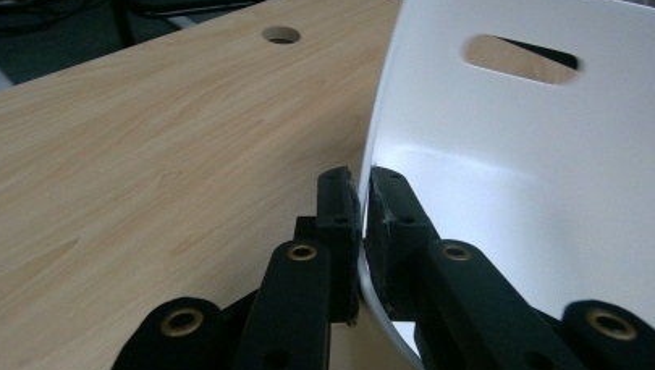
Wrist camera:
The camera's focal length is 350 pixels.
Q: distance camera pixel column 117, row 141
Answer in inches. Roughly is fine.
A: 11
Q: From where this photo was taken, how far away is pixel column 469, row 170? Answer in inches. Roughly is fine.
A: 11
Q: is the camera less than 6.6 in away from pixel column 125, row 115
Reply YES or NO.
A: NO.
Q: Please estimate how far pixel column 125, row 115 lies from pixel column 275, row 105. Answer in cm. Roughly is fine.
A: 14
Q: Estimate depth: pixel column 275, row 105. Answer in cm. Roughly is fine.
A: 35
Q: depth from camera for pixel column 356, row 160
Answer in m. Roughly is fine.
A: 0.31
